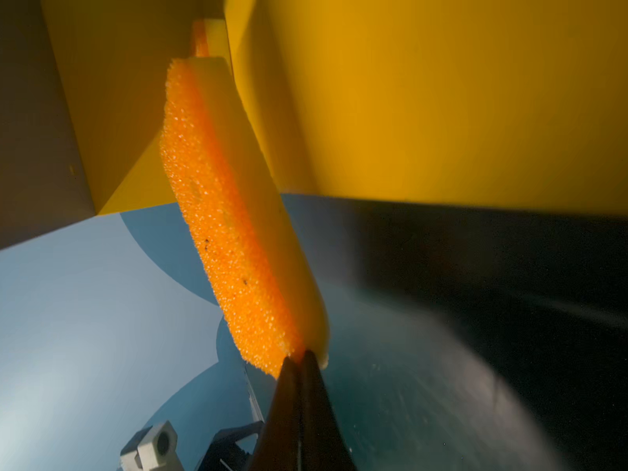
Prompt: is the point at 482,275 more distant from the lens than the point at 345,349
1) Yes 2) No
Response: 2

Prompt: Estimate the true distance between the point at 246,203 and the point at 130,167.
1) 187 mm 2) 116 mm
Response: 1

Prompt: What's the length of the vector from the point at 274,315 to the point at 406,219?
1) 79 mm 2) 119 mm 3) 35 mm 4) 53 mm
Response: 4

